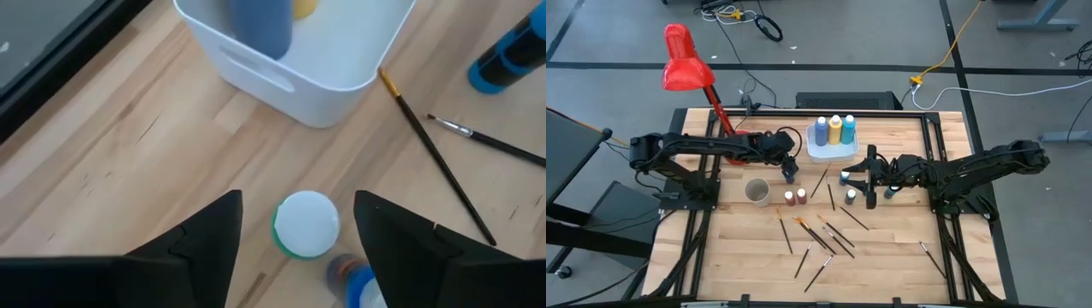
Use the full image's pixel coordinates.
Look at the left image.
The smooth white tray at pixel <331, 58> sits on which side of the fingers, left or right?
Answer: right
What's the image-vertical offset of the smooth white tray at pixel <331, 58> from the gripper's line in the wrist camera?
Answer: 0.053 m up
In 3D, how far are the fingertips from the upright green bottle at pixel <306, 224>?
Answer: 0.010 m
